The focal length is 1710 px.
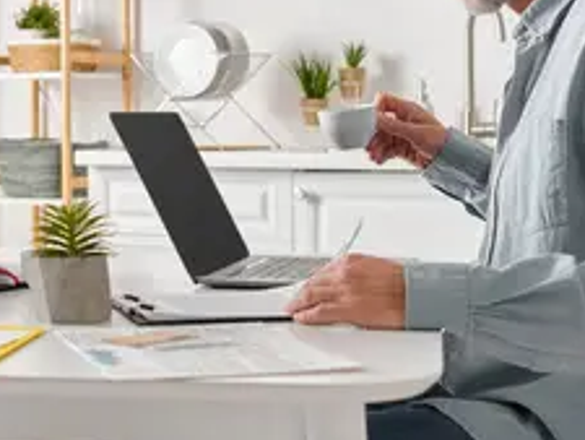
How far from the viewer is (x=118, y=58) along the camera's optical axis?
4.80 meters

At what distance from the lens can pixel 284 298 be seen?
5.86ft

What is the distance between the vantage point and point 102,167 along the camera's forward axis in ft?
14.2

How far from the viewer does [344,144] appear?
7.24ft

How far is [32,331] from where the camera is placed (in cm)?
160

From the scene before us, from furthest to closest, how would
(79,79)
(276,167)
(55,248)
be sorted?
(79,79) > (276,167) > (55,248)

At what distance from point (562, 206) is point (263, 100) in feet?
9.89

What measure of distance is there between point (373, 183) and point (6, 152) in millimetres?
1216

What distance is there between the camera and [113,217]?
432 cm

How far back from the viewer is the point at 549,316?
1.57m

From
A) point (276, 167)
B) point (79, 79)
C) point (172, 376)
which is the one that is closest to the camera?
point (172, 376)

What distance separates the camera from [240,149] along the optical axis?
4330 mm

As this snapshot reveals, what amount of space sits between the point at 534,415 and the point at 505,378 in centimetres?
6

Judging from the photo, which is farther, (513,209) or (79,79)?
(79,79)

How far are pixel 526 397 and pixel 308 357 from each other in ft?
1.23

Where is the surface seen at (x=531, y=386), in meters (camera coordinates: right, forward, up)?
(0.24, 1.75, -0.17)

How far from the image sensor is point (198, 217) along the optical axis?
211 centimetres

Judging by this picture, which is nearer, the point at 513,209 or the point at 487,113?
the point at 513,209

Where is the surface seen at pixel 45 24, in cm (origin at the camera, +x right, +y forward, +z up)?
(-68, 471, 54)

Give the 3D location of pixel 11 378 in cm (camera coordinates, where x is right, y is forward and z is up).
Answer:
(-23, 139, -13)

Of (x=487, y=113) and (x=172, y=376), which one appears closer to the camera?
(x=172, y=376)

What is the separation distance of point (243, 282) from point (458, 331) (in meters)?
0.44

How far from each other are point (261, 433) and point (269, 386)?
9cm
